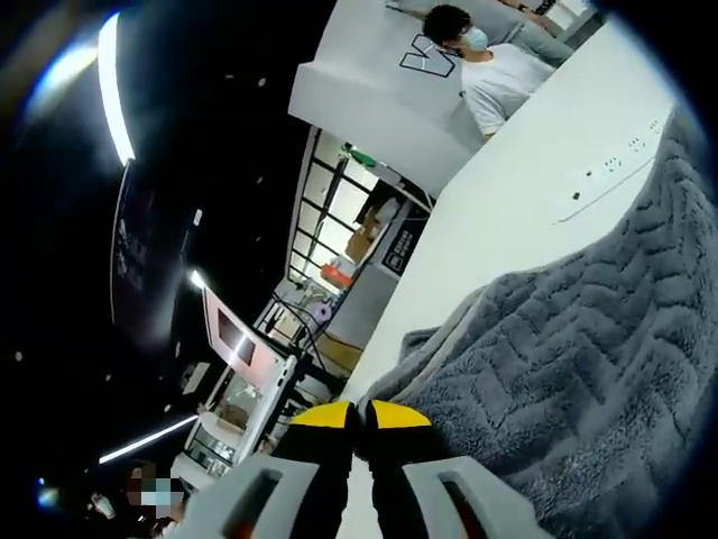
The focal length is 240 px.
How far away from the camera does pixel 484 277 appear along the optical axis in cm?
26.1

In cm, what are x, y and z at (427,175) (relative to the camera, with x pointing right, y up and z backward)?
(68.7, 116.0, -217.5)

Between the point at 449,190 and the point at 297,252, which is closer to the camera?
the point at 449,190

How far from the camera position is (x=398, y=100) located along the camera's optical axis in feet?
5.543

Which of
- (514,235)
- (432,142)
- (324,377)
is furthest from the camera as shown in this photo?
(432,142)

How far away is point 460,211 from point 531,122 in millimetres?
289

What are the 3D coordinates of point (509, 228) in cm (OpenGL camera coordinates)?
(19.2, 7.7, -25.5)

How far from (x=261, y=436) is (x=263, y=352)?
0.567ft

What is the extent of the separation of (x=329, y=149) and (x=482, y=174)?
3.359 m

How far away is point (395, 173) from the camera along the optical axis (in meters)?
2.129

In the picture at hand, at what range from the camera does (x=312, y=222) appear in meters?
4.670

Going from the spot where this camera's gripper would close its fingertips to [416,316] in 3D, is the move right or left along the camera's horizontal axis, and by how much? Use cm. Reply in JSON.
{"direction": "right", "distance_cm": 8.2}

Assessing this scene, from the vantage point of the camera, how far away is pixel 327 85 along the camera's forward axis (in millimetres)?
1785

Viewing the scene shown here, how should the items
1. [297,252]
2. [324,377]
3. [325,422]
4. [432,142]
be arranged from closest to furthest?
[325,422], [324,377], [432,142], [297,252]

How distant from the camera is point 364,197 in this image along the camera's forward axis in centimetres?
361.6

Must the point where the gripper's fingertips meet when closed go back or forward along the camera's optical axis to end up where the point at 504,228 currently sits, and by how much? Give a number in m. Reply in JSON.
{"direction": "forward", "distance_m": 0.143}

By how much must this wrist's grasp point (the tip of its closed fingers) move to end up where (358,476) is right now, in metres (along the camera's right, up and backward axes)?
(-0.015, -0.174, -0.093)

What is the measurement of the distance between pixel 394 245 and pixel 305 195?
2.798 metres

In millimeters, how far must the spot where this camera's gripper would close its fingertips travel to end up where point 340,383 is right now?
519

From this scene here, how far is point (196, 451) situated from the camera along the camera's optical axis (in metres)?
3.890

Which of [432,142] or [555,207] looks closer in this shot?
[555,207]

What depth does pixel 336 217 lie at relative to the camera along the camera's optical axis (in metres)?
4.273

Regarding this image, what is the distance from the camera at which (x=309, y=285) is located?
13.903 feet

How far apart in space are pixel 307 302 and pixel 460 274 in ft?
12.678

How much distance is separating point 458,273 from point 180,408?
246.48 inches

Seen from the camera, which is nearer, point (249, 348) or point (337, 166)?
point (249, 348)

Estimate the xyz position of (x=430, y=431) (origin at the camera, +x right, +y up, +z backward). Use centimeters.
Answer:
(2.6, -5.4, -7.4)
